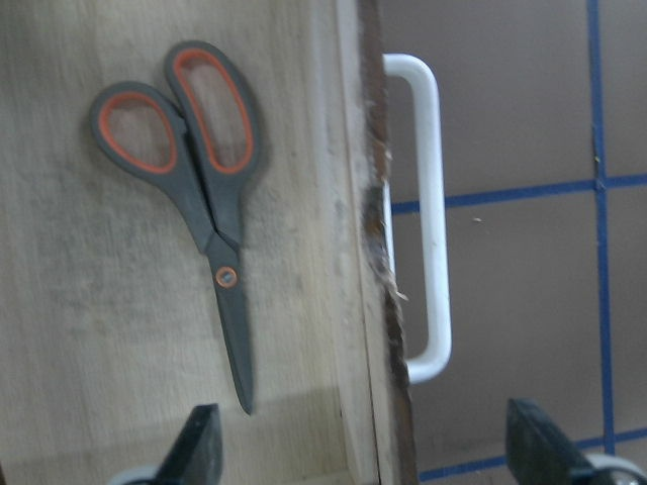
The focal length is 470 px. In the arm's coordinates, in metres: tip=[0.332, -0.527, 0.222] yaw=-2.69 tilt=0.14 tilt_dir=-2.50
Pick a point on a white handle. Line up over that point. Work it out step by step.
White handle: pixel (426, 366)
Where the gripper would land: (321, 330)
Error right in the picture ~ 0.051 m
Error up in the picture ~ -0.014 m
Picture right, in the arm's axes = (cos(yaw), sin(yaw)) = (cos(-2.69), sin(-2.69)) = (-0.900, -0.436)
Picture up, in the arm's axes = (-sin(yaw), cos(yaw)) = (0.436, -0.900)
Move = error right * picture right + error up * picture up = 0.051 * (-0.900, -0.436) + (-0.014) * (0.436, -0.900) = (-0.052, -0.010) m
New position = tip + move = (0.332, -0.527) + (-0.052, -0.010) = (0.280, -0.537) m
Distance to move = sqrt((-0.052)**2 + (-0.010)**2) = 0.053 m
Lined up before moving (within 0.02 m)? 0.053 >= 0.02, so no
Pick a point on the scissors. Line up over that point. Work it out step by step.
Scissors: pixel (203, 186)
Where the gripper would land: (321, 330)
Error right in the picture ~ -0.061 m
Error up in the picture ~ 0.083 m
Picture right, in the arm's axes = (cos(yaw), sin(yaw)) = (cos(-2.69), sin(-2.69)) = (-0.900, -0.436)
Picture up, in the arm's axes = (-sin(yaw), cos(yaw)) = (0.436, -0.900)
Move = error right * picture right + error up * picture up = -0.061 * (-0.900, -0.436) + 0.083 * (0.436, -0.900) = (0.091, -0.048) m
New position = tip + move = (0.332, -0.527) + (0.091, -0.048) = (0.423, -0.575) m
Distance to move = sqrt(0.091**2 + (-0.048)**2) = 0.103 m
Lined up before moving (within 0.02 m)? 0.103 >= 0.02, so no
